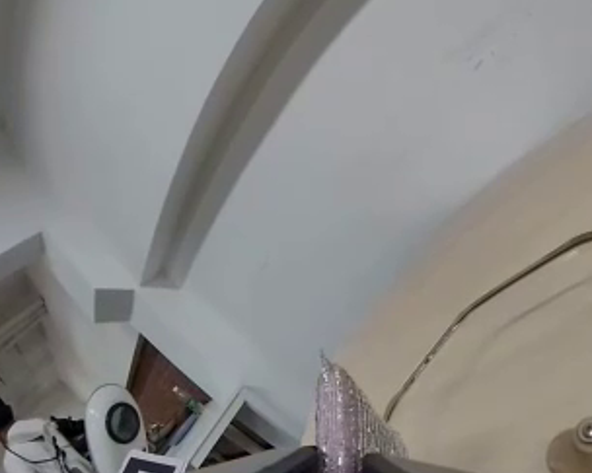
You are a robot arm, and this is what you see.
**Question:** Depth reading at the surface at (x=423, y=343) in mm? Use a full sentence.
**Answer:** From where the picture was taken, the surface at (x=423, y=343) is about 380 millimetres away.

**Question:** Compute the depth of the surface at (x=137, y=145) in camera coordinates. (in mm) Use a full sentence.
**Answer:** The estimated depth of the surface at (x=137, y=145) from the camera is 1065 millimetres.

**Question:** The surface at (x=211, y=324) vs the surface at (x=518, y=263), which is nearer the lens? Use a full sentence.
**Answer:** Of the surface at (x=211, y=324) and the surface at (x=518, y=263), the camera is closer to the surface at (x=518, y=263).

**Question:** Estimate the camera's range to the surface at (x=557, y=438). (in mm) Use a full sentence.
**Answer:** The distance between the lens and the surface at (x=557, y=438) is 121 millimetres.

